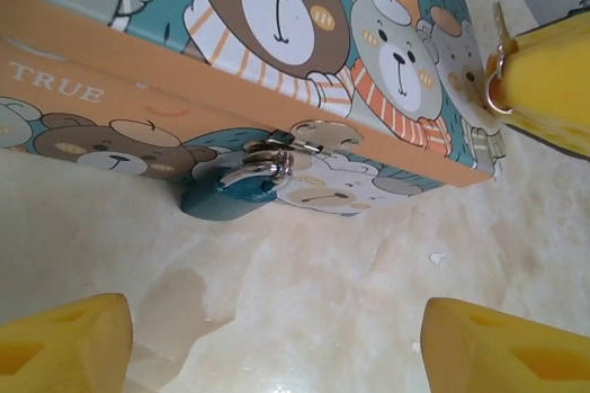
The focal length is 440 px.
from the fingertips, is the teal-blue padlock at 220,197 under 1 inch away
=> no
How far left or right should I steer the arm to line up with the key at 497,76 (inches)?
=> 2.8 inches right
How much does the wrist need to advance for the fingertips to be even with the key at 497,76 (inches)?
=> about 2.8 inches
